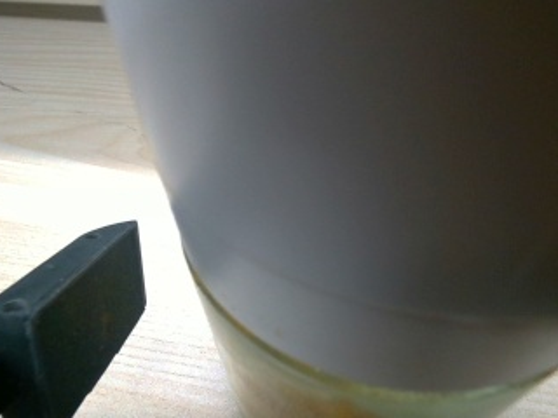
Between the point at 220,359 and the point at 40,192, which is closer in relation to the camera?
the point at 220,359

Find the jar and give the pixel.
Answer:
(389, 201)

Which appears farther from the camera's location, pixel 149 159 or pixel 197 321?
pixel 149 159

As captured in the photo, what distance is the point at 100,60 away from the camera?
310 mm

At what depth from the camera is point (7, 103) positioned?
0.261 metres

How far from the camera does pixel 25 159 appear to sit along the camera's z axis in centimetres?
22.1

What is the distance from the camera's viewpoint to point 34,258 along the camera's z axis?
0.567 ft

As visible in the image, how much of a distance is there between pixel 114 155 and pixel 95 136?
0.025 metres

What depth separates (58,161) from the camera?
0.221 m

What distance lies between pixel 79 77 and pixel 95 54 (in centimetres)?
3.9

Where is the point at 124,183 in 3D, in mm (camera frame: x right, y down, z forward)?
(-84, -14, 207)

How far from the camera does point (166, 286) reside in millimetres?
163

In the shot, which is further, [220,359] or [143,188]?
[143,188]

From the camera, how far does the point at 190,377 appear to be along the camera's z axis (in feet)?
0.451

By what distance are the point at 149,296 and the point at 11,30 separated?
33.5 cm

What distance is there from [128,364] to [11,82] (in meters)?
0.250

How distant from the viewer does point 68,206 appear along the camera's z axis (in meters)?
0.195

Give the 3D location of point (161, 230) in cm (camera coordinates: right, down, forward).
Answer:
(-5.7, 1.1, 18.4)
